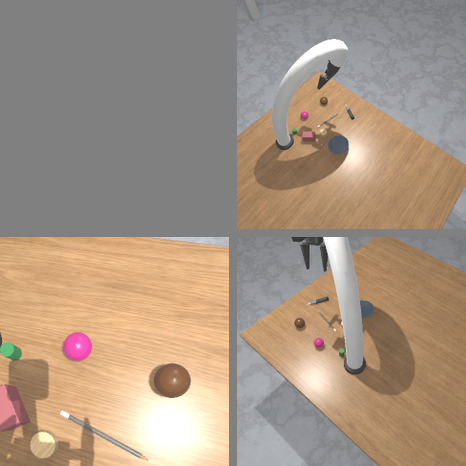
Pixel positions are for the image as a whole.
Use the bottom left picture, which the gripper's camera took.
What is the depth value of pixel [129, 354]? Reply in plain English.
Looks like 16.5 in.
What is the depth value of the block at [7, 407]? Reply in plain English.
Looks like 14.1 in.
What is the depth value of the cylinder at [44, 444]? Reply in plain English.
Looks like 14.6 in.
What is the depth value of pixel [210, 308]? Reply in plain English.
Looks like 16.9 in.
What is the depth value of pixel [138, 459]? Reply in plain English.
Looks like 15.1 in.
What is the depth value of the ball at [77, 347]? Reply in plain English.
Looks like 15.0 in.
Would you say the pen at [103, 436] sits under 7.6 in away from the camera?
no
